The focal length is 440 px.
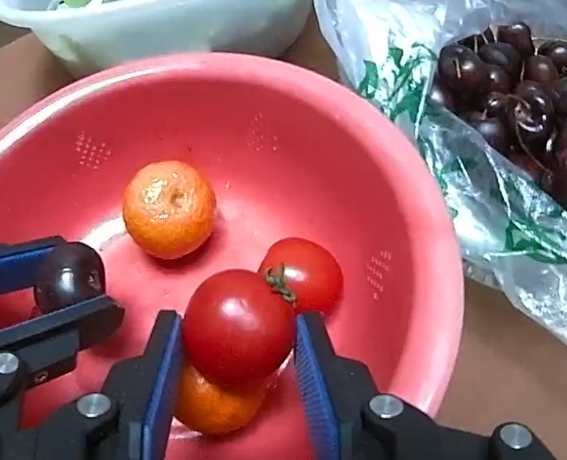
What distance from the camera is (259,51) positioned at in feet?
0.78

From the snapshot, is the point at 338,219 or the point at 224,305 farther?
the point at 338,219

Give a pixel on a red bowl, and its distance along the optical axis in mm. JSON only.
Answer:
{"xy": [380, 175], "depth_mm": 144}

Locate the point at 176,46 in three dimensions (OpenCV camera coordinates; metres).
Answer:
(-0.051, -0.091, 0.200)

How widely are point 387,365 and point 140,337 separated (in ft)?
0.34

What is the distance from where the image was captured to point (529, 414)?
146 millimetres

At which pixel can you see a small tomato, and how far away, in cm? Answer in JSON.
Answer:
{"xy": [311, 271], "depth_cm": 15.3}

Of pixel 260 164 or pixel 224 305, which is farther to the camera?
pixel 260 164

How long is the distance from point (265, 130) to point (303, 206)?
3.6 cm

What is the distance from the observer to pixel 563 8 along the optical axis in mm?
178

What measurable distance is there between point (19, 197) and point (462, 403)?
202 mm

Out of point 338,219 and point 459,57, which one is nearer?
point 338,219

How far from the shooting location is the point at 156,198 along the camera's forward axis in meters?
0.17

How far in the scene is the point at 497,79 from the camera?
20.8cm

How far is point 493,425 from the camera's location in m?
0.14

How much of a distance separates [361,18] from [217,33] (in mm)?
73

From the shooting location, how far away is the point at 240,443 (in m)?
0.14

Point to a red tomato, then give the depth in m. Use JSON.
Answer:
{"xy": [237, 329], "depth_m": 0.106}

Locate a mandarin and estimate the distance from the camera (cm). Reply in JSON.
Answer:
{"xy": [169, 209], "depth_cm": 16.6}

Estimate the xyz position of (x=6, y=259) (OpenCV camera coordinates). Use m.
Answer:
(-0.095, 0.011, 0.131)

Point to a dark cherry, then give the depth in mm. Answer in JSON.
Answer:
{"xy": [71, 275], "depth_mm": 134}

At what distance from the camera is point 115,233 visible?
0.19 metres
